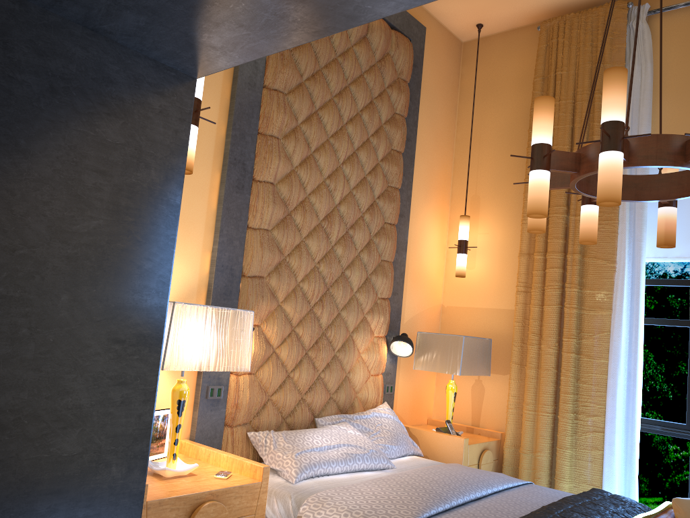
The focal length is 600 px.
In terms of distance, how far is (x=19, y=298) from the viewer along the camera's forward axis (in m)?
1.48

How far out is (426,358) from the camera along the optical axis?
183 inches

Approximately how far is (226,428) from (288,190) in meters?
1.50

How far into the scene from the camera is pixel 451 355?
14.8 ft

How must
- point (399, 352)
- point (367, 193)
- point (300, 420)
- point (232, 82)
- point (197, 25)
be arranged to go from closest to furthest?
point (197, 25)
point (232, 82)
point (300, 420)
point (367, 193)
point (399, 352)

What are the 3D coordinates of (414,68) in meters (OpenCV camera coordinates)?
(0.58, -1.68, 4.95)

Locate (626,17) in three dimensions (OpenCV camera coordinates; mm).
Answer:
(2144, -1932, 4553)

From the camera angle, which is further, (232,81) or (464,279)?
(464,279)

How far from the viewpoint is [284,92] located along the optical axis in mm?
3780

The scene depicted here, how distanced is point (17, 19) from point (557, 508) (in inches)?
116

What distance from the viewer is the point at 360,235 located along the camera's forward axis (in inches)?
171

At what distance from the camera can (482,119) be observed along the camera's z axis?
5412 mm

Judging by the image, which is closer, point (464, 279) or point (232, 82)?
point (232, 82)

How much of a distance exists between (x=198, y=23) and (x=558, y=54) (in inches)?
160

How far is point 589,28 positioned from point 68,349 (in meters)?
4.61

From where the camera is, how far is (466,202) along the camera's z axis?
204 inches

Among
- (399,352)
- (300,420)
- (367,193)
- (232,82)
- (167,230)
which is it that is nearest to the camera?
(167,230)

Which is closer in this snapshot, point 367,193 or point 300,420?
point 300,420

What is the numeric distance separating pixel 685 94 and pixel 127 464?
4484mm

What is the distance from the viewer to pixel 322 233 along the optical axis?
4040 millimetres

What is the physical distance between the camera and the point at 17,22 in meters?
1.47

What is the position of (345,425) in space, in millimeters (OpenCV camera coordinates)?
(2, 1013, 3942)

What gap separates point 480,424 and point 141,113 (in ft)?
13.5
